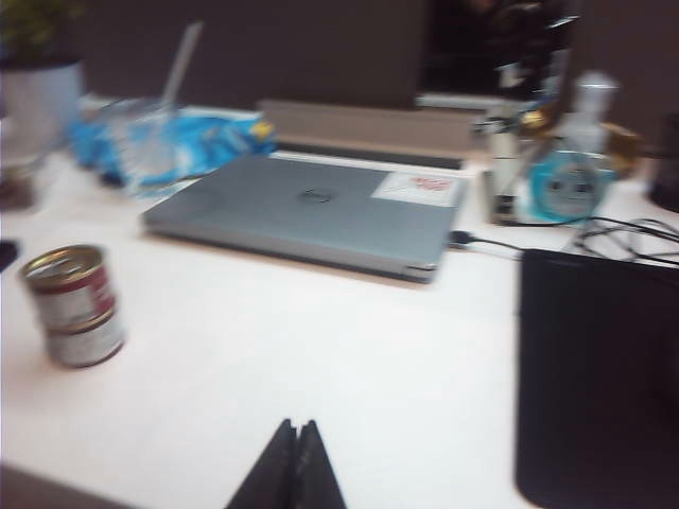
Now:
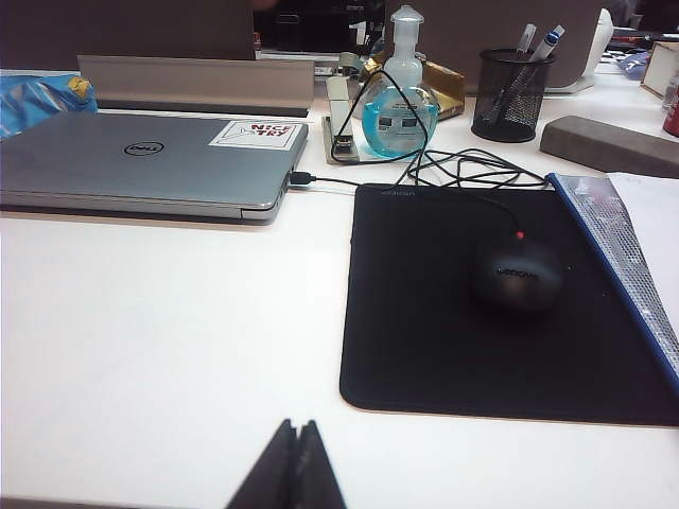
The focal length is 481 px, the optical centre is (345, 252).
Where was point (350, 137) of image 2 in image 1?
[514, 198]
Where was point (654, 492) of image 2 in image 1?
out of view
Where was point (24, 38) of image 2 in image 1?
[215, 83]
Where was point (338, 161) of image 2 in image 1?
[497, 221]
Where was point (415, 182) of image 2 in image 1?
[582, 252]
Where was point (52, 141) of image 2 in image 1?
[238, 182]
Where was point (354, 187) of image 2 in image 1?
[516, 251]
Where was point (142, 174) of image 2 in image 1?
[315, 222]
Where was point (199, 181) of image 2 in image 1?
[366, 234]
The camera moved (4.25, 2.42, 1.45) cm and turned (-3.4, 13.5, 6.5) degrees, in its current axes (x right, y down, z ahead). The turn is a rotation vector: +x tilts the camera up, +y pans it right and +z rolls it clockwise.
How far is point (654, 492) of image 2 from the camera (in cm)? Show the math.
Match in image 1: out of view, so can't triangulate
Depth by eye: about 22.8 cm
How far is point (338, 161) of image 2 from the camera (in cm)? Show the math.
Match in image 1: (497, 221)
Lens distortion: small
With the camera's turn undone = (497, 221) rotated by (3.4, -13.5, -6.5) degrees = (374, 184)
Shift in x = 374 - 338 = 36 px
Pixels from centre = 374 - 345 = 29 px
Depth = (focal length * move right - pixels from centre * move ahead) / shift = (481 * 4.25 - 29 * 1.45) / 36 = (2044.25 - 42.05) / 36 = 2002.2 / 36 = 55.6 cm
